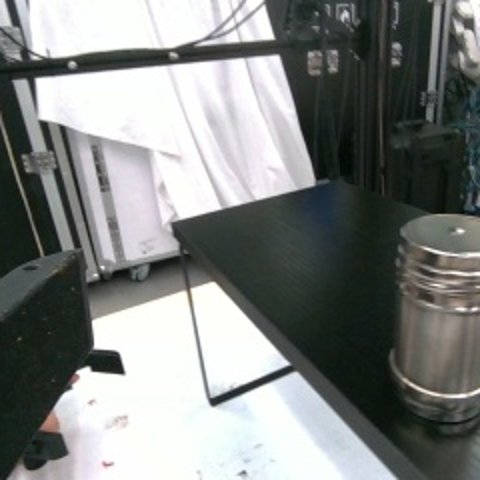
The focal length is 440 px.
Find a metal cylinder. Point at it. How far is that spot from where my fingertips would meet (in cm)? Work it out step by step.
Where the fingertips would meet: pixel (292, 264), depth ≈ 11.2 cm
Metal cylinder: pixel (449, 317), depth ≈ 16.0 cm
Ahead = object depth - fingertip depth = 16.0 - 11.2 = 4.8 cm
Right of the fingertips ≈ 6.2 cm
Down from the fingertips ≈ 2.2 cm
Straight-line distance = √(ahead² + right² + down²) = √(4.8² + 6.2² + 2.2²) = 8.1 cm
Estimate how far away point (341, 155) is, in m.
2.185
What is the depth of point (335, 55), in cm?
202.0
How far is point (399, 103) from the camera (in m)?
2.289
